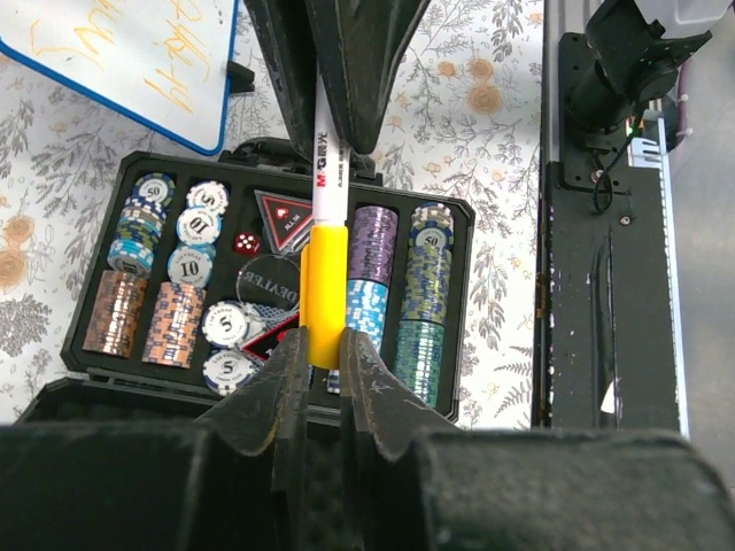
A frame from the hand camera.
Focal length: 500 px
Find the true width of the yellow cap at (326, 251). Give it in cm. Leave out the unit.
1.3
longest dimension the yellow cap at (326, 251)
Give it in cm. Leave out the unit.
4.0
Tell me the distance between the whiteboard at (137, 52) and the yellow cap at (326, 251). Give it in cm. Leave out the unit.
39.7
